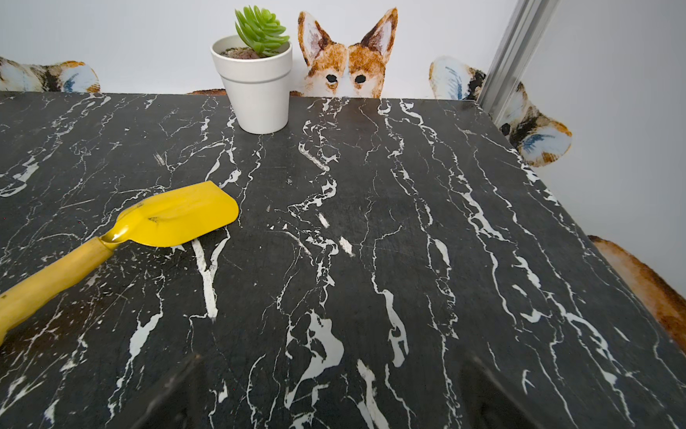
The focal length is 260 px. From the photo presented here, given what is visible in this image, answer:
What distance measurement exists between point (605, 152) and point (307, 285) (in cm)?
34.6

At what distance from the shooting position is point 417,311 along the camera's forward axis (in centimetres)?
20.0

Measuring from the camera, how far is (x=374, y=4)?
0.363 m

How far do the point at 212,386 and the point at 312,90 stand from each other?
1.311 ft

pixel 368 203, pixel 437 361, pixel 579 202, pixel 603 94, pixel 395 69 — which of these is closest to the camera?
pixel 437 361

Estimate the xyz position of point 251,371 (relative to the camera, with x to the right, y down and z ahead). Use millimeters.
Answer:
(-59, 94, 166)

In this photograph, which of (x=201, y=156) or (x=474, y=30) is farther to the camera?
(x=474, y=30)

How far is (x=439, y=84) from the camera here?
1.462 feet

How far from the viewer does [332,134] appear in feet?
1.139

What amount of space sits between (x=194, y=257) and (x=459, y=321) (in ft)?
0.705

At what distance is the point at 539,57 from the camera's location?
1.229 ft

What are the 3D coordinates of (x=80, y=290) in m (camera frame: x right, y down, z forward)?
(-0.199, 0.053, 0.190)

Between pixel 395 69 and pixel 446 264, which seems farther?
pixel 395 69

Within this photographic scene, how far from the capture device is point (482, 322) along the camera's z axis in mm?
198

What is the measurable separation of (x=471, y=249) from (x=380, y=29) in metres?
0.320

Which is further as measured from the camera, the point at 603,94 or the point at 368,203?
the point at 603,94

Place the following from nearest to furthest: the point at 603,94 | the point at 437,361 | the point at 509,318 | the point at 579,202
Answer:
1. the point at 437,361
2. the point at 509,318
3. the point at 603,94
4. the point at 579,202

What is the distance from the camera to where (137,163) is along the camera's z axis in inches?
11.19

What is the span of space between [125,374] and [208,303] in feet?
0.193

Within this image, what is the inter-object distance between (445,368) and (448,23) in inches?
16.45

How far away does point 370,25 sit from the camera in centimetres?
37.9

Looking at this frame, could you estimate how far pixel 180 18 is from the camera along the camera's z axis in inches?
13.98

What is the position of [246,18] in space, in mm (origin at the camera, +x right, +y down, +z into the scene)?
(-103, -194, 275)
